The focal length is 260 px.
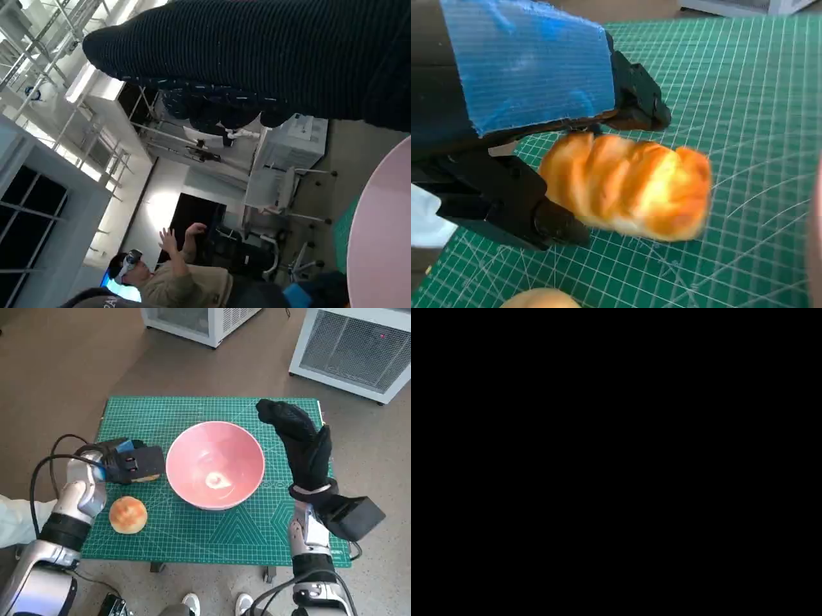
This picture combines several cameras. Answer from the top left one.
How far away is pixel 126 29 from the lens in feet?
0.327

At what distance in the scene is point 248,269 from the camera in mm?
2577

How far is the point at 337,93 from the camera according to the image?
7.8 centimetres

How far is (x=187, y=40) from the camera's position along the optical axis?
90 millimetres

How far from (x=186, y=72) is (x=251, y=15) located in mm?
29

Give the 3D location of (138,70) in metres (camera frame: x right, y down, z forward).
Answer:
(-0.026, -0.032, 0.100)

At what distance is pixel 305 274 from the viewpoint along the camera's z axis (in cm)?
197.1

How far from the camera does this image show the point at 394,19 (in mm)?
65

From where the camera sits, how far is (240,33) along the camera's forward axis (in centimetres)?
8.4

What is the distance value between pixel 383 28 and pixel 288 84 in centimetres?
2.7

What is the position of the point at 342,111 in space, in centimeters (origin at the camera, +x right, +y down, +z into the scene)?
(4.3, -1.3, 8.1)

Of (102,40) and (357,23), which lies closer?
(357,23)

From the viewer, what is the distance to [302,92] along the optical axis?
0.083 metres

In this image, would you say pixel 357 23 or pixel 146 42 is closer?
pixel 357 23

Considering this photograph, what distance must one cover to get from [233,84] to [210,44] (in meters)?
0.016

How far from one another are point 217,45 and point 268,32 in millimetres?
17

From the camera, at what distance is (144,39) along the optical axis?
0.096 metres

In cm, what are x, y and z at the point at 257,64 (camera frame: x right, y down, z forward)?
(1.7, -2.9, 8.4)
